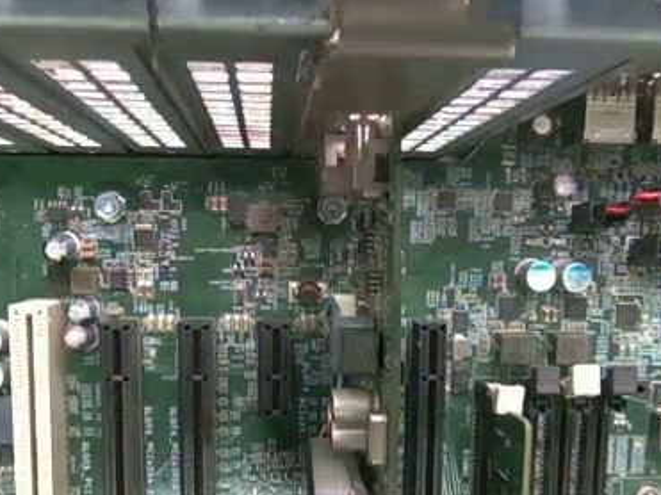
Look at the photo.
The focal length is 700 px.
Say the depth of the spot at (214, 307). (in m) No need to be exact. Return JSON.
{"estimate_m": 0.19}
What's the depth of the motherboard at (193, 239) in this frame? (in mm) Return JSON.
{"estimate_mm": 187}
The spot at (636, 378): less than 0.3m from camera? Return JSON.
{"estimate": true}
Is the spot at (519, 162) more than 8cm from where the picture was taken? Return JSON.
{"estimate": true}
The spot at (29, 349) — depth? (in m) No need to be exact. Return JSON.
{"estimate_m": 0.17}
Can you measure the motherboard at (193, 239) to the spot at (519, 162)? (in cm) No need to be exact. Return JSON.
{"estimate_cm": 9}
